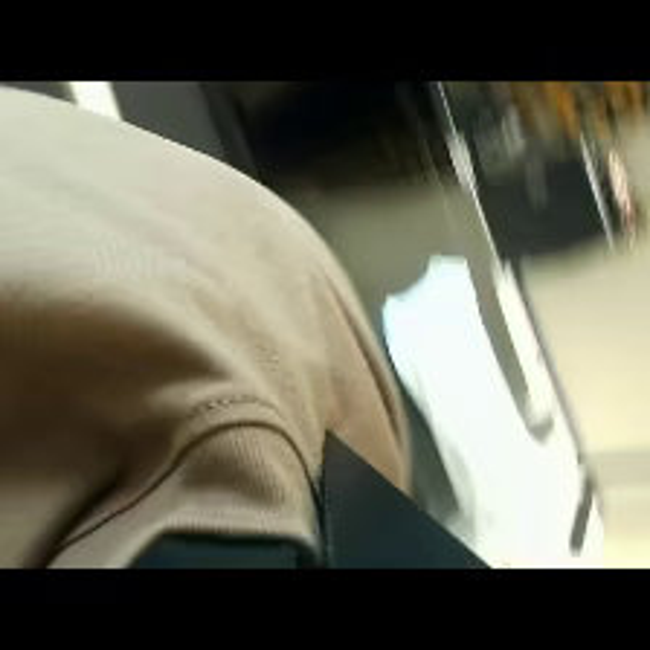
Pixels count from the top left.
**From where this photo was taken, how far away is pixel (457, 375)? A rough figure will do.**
78 centimeters

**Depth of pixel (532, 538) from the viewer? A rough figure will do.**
81 centimeters

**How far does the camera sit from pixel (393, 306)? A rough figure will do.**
77 centimeters

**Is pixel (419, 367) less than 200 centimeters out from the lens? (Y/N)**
Y

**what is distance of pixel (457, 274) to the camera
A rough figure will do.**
87 centimeters

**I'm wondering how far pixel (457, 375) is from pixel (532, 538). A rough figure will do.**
21 centimeters

